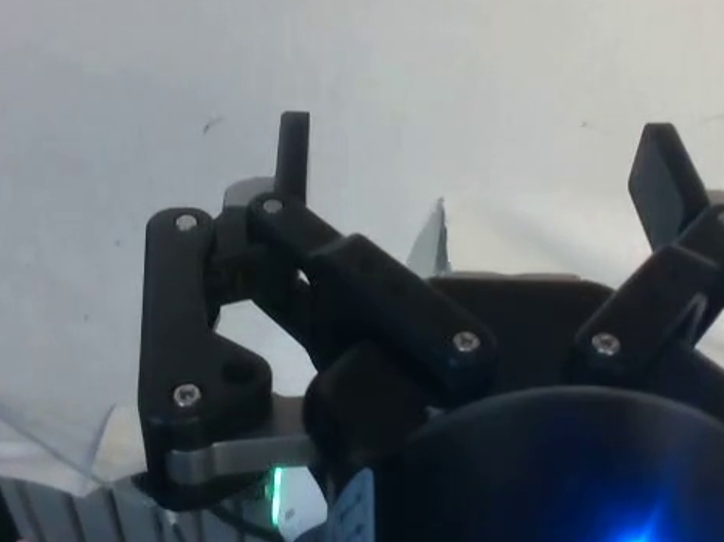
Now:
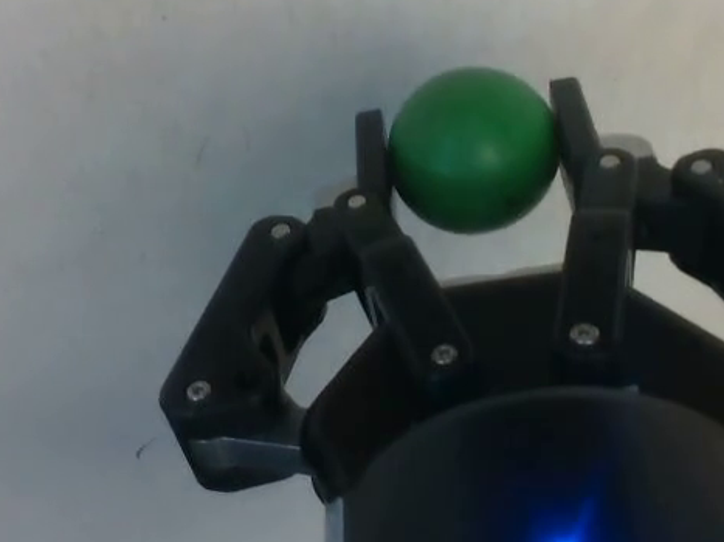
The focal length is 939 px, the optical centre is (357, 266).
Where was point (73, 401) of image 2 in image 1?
[174, 68]
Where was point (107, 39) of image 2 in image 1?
out of view
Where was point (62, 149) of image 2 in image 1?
out of view
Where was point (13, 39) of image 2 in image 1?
out of view
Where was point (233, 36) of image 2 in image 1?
out of view
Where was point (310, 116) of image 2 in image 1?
out of view
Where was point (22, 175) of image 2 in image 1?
out of view
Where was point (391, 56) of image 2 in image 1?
out of view
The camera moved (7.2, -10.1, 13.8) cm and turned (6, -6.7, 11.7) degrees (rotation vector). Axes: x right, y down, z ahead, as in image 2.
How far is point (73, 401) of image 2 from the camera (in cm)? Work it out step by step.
In image 1: (174, 68)
Lens distortion: small
Corrected for the turn = (174, 68) rotated by (-6, 6.7, -11.7) degrees = (262, 200)
Parallax in y = 200 − 401 = -201 px
Pixels from centre = 200 − 266 = -66 px
Depth = (focal length × move down − pixels from centre × move ahead) ÷ parallax = (939 × (-10.1) − (-66) × 13.8) ÷ (-201) = (-9483.9 − (-910.8)) ÷ (-201) = -8573.1 ÷ (-201) = 42.7 cm
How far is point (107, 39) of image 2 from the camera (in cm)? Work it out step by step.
In image 1: out of view, so can't triangulate
Depth ≈ 31.5 cm
